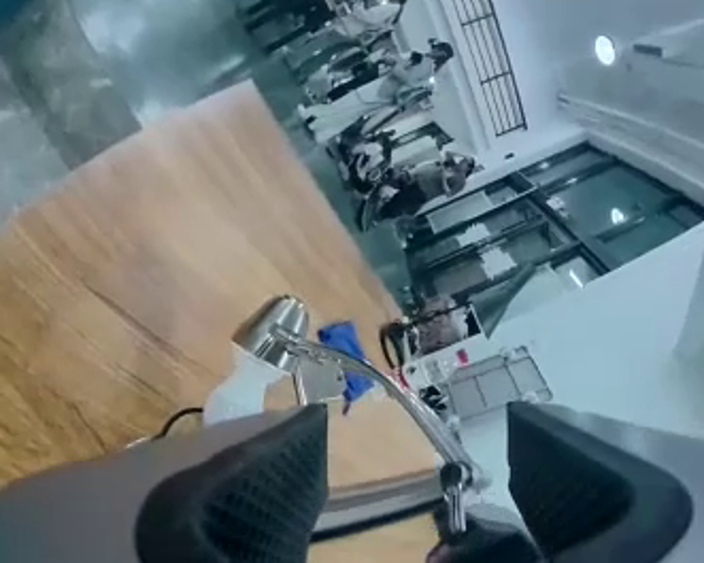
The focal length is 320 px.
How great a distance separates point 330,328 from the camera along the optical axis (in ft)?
2.099

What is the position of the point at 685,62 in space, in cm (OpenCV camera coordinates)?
(432.2, -292.2, 224.6)

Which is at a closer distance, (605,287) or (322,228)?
(322,228)

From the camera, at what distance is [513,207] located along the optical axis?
4.951 meters

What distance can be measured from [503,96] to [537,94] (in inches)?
31.43

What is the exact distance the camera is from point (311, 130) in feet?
9.825

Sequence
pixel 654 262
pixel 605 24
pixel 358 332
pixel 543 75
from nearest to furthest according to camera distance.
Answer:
pixel 358 332
pixel 654 262
pixel 605 24
pixel 543 75

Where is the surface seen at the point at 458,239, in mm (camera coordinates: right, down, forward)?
(1766, -708, 5115)

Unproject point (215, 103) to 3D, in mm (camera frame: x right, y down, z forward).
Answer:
(-280, -342, 572)

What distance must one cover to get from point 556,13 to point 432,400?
287.66 inches

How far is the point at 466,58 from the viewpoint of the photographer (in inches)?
211.27

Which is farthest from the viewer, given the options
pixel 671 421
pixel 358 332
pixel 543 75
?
pixel 543 75

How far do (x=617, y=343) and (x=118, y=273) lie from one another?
11.362ft

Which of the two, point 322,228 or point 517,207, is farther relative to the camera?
point 517,207

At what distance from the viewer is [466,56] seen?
5.339m

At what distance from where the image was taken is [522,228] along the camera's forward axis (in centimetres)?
448.9

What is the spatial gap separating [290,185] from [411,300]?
10.742 feet

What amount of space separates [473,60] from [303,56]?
4.335 m

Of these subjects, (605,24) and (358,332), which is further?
(605,24)

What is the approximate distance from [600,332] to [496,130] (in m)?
5.471

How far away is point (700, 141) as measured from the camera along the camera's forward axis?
266.2cm

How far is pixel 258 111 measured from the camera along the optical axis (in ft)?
2.427

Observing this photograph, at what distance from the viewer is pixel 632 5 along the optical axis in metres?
2.580
